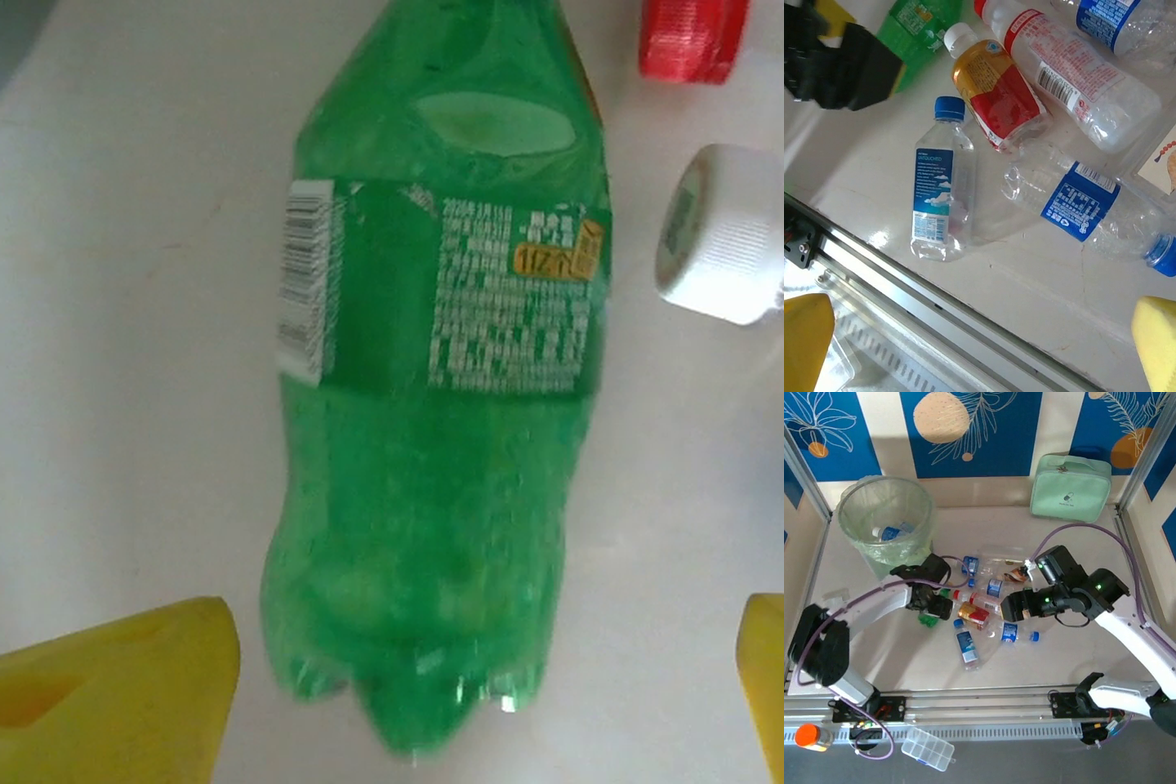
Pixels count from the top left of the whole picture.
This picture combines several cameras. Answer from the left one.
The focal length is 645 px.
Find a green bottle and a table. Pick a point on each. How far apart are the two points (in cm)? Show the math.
Green bottle: at (445, 409), depth ≈ 9.7 cm
Table: at (116, 360), depth ≈ 15.7 cm
Difference across the image ≈ 8.4 cm
Depth difference = 15.7 - 9.7 = 6.0 cm
Distance = √(difference across the image² + depth difference²) = √(8.4² + 6.0²) = 10.3 cm
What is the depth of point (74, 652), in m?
0.075
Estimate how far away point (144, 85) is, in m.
0.143
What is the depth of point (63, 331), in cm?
15.6
